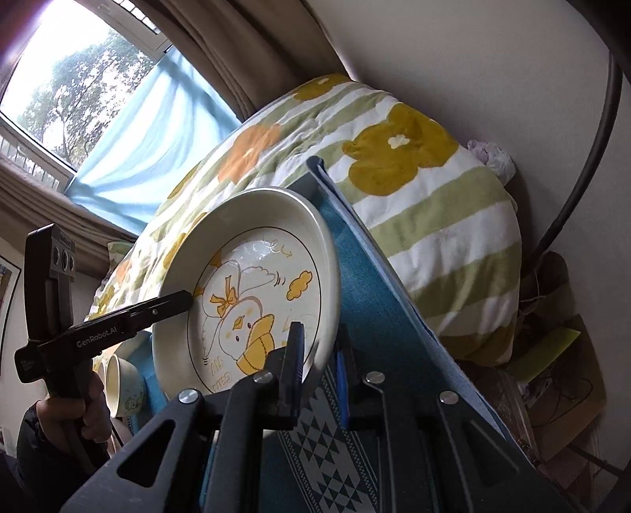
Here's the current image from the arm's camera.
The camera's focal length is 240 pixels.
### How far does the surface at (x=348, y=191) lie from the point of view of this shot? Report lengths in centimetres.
about 48.4 cm

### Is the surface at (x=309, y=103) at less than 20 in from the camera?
no

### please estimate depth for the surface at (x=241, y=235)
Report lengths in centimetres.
about 18.6 cm

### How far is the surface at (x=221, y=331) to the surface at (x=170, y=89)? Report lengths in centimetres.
about 135.7 cm

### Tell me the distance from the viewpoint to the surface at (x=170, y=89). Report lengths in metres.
about 0.816 m

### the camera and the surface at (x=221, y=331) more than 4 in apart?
yes

